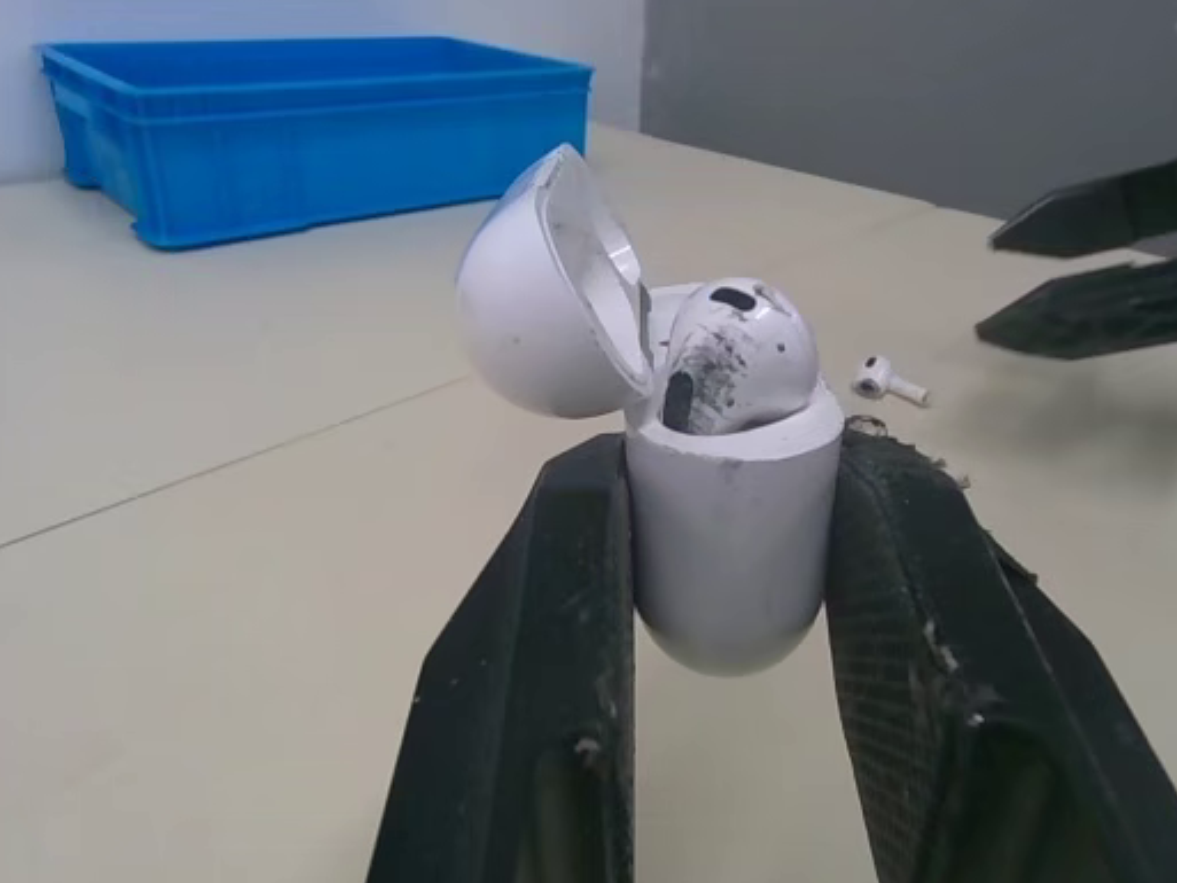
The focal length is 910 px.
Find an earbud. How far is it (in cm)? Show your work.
Pixel: (739, 370)
Opposite edges: (738, 278), (738, 430)
Apparent span = 430 - 278 = 152 px
Actual span ≈ 1.4 cm
Distance = focal length · actual span / apparent span = 910 · 1.4 / 152 = 8.4 cm
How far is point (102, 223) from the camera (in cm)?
51.1
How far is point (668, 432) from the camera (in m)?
0.079
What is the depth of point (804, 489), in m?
0.079
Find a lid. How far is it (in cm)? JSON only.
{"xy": [551, 297], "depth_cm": 7.4}
